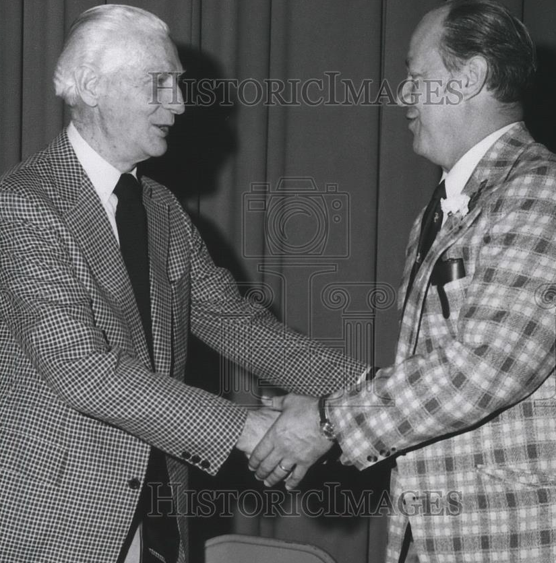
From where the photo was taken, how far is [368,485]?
2.42 metres

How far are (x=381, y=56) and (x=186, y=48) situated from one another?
56 cm

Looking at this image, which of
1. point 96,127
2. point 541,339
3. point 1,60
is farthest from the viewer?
point 1,60

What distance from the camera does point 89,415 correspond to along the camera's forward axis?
5.13 feet

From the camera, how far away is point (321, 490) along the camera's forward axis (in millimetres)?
2397

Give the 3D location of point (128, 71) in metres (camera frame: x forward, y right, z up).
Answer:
(1.74, -0.33, 0.46)

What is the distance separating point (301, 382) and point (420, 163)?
0.80 meters

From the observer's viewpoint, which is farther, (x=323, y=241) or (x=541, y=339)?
(x=323, y=241)

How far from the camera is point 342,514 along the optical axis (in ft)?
8.13

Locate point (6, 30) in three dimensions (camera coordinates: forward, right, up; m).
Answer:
(2.19, -0.75, 0.69)

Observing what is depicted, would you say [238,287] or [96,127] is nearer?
[96,127]

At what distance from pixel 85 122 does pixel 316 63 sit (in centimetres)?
80

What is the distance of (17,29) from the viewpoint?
220cm

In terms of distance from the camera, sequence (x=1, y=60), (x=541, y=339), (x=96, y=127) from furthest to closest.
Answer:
(x=1, y=60)
(x=96, y=127)
(x=541, y=339)

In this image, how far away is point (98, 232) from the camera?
164 centimetres

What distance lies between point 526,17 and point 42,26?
1.40m

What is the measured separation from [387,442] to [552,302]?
0.40m

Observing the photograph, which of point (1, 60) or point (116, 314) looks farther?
point (1, 60)

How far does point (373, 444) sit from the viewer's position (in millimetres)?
1488

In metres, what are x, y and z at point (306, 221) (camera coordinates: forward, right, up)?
(2.34, 0.09, 0.18)

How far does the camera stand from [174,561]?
1705 mm

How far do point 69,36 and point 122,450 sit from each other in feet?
3.08

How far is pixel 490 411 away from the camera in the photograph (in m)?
1.44
